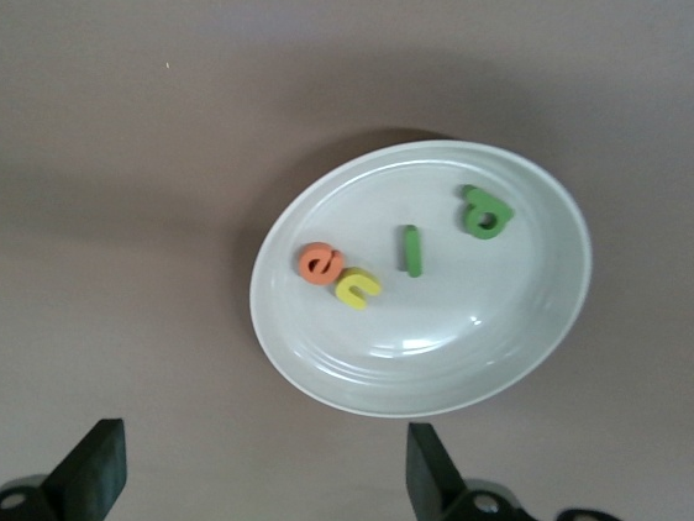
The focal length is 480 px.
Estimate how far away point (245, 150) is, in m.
0.260
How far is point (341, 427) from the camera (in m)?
0.378
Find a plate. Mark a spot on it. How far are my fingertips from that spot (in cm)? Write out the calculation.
Where the fingertips would meet: at (270, 432), depth ≈ 16.4 cm
Plate: at (448, 336), depth ≈ 32.5 cm
Forward = object depth − fingertip depth = 32.5 − 16.4 = 16.1 cm
Right of the fingertips ≈ 11.1 cm
Down from the fingertips ≈ -0.7 cm
Total distance = √(forward² + right² + down²) = √(16.1² + 11.1² + (-0.7)²) = 19.6 cm
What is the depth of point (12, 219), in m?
0.279
